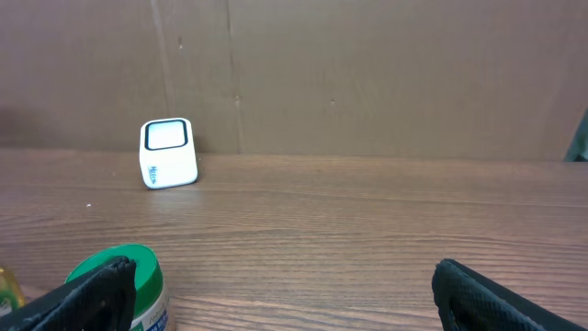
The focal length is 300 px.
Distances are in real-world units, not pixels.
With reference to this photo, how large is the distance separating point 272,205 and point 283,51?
11.45 inches

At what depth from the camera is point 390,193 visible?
0.492 meters

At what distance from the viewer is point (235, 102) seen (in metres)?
0.610

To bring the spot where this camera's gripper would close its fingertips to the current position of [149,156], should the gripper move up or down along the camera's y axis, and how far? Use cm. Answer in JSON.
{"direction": "up", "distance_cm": 4.8}

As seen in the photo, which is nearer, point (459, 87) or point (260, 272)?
point (260, 272)

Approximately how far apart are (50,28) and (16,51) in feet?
0.338

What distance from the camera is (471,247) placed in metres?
0.372

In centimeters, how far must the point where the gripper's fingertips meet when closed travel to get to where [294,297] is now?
23.6

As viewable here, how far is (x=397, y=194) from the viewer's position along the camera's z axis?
0.488 meters

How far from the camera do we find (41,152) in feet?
2.213

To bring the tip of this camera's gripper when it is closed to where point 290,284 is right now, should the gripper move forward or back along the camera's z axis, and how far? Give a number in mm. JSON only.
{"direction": "forward", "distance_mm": 229}

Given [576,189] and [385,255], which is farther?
[576,189]

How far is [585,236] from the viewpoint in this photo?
1.273 feet

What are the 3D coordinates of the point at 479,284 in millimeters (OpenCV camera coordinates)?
(47, 30, 74)

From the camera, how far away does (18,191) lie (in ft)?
1.687

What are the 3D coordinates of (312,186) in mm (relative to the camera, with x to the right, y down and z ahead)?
(37, 38, 518)

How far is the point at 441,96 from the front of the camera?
1.850 feet

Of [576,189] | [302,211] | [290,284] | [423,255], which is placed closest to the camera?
[290,284]

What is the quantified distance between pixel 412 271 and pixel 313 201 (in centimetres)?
18.2

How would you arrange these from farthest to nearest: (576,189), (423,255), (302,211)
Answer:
1. (576,189)
2. (302,211)
3. (423,255)

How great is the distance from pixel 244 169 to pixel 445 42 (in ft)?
1.414

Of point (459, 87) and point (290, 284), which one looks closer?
point (290, 284)

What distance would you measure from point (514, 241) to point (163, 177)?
52.8 centimetres

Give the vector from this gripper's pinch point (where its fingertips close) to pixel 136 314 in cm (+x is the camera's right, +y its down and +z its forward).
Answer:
(-11.4, 7.6, 12.3)

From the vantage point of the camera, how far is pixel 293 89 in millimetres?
587

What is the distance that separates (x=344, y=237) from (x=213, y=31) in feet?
1.431

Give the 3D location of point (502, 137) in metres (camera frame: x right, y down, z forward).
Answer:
(0.419, -0.054, 0.587)
